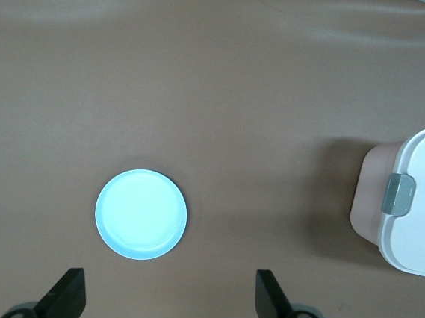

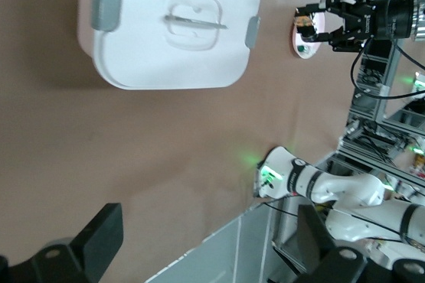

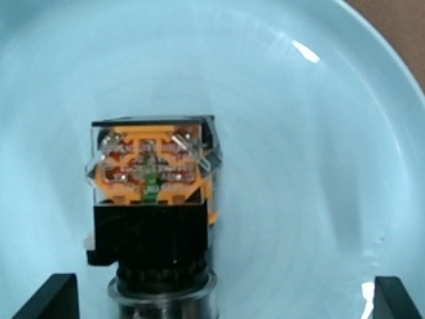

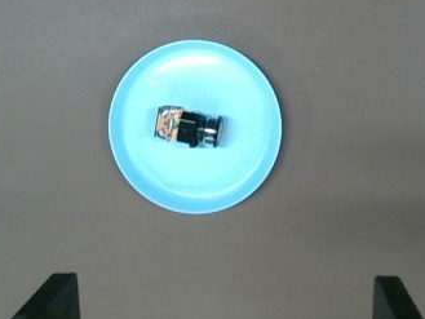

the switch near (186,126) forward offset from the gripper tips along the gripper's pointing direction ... 358 mm.
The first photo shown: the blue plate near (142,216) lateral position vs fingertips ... Left: 86 mm.
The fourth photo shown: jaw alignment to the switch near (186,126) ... Left: 63 mm, then up: 19 mm.
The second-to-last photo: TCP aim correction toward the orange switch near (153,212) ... Left: 20 mm, then up: 35 mm.
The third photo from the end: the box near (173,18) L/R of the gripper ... Left.
